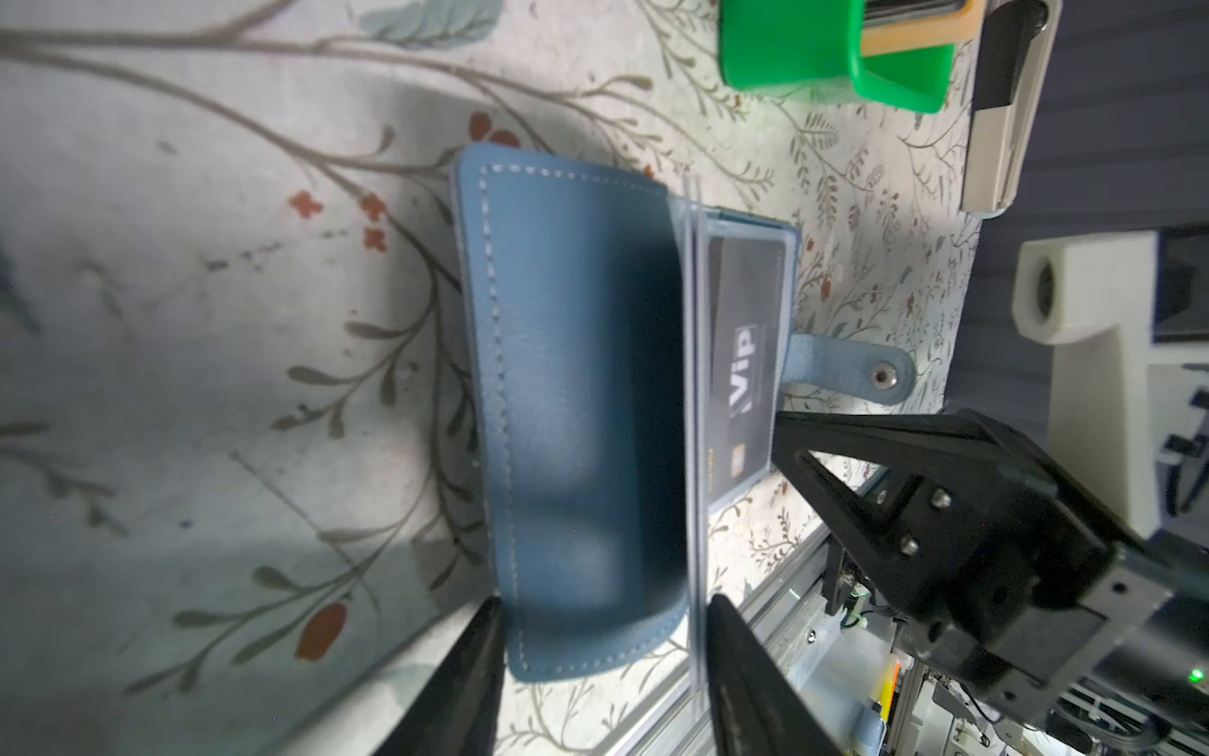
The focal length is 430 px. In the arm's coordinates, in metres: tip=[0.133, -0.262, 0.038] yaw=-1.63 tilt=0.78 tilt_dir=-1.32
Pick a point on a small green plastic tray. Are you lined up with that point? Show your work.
Small green plastic tray: pixel (791, 43)
Going straight down, the gripper lands at: (590, 615)
Offset right in the image ≈ 0.066 m
Offset up in the image ≈ 0.123 m
Image right, in the arm's axes = (cos(yaw), sin(yaw)) = (cos(-1.63), sin(-1.63)) = (-0.059, -0.998)
Image up, in the arm's axes = (-sin(yaw), cos(yaw)) = (0.998, -0.059)
Move = offset right · image right + offset up · image up = 0.066 · (-0.059, -0.998) + 0.123 · (0.998, -0.059) = (0.119, -0.073) m
Target = tip + move = (0.133, -0.262) + (0.119, -0.073) = (0.252, -0.335) m
Length of the move = √(0.119² + (-0.073)²) = 0.140 m
Lined up (within 0.02 m)? 0.140 ≥ 0.02, so no
